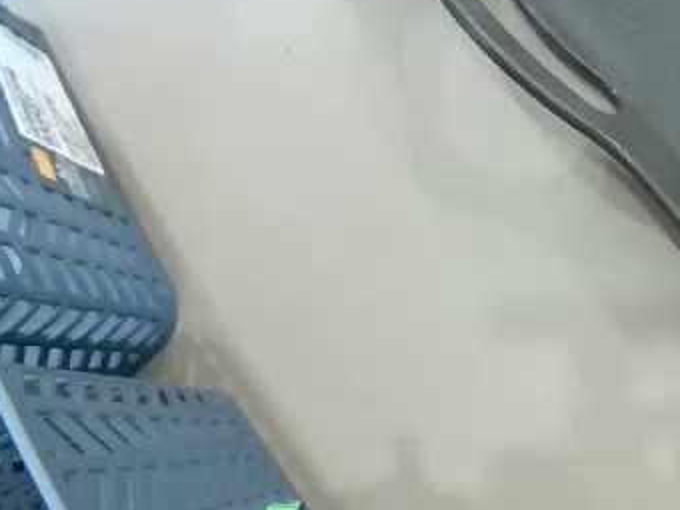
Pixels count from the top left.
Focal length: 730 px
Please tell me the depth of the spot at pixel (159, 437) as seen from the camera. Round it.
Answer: around 21 cm
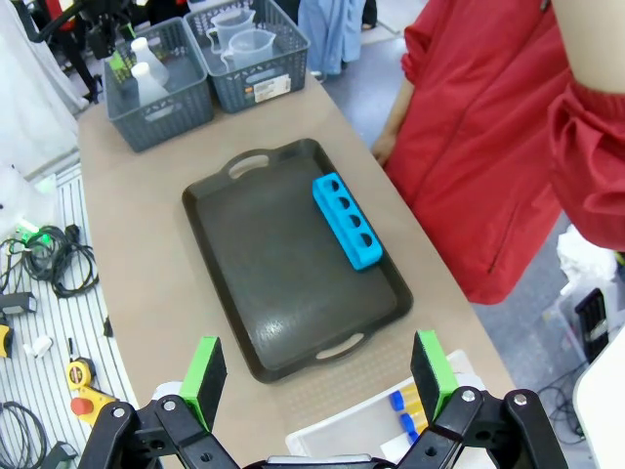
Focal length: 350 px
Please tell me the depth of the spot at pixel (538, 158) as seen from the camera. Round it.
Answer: around 40 cm
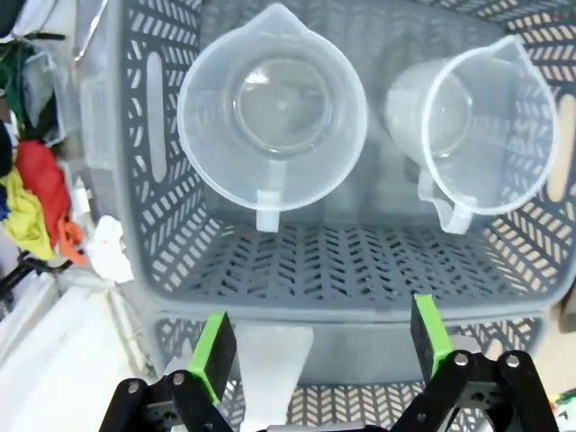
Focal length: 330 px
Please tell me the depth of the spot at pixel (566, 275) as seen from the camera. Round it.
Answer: around 18 cm
